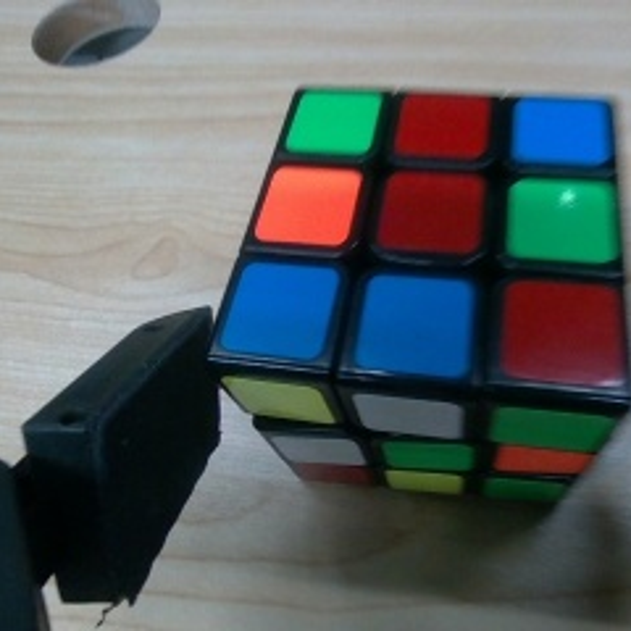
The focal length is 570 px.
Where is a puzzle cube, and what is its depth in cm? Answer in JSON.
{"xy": [432, 264], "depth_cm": 7.7}
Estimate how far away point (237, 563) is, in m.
0.116
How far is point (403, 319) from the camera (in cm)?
8.3
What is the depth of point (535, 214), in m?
0.090
